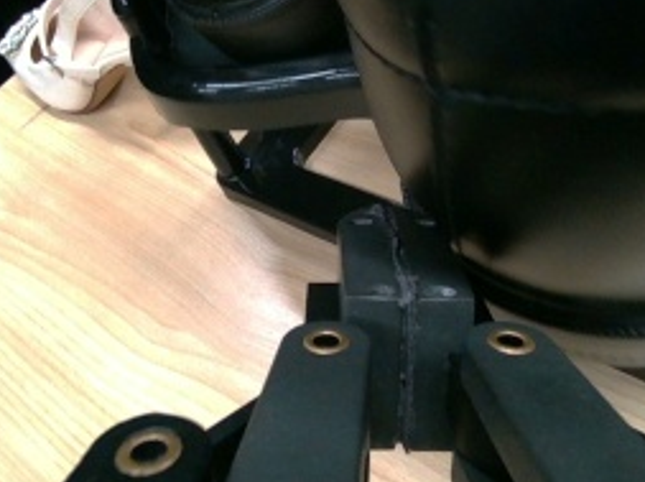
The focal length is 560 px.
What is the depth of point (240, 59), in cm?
19.8
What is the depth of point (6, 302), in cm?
31.8
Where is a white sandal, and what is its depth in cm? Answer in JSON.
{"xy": [65, 52], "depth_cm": 34.6}
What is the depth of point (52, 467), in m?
0.252
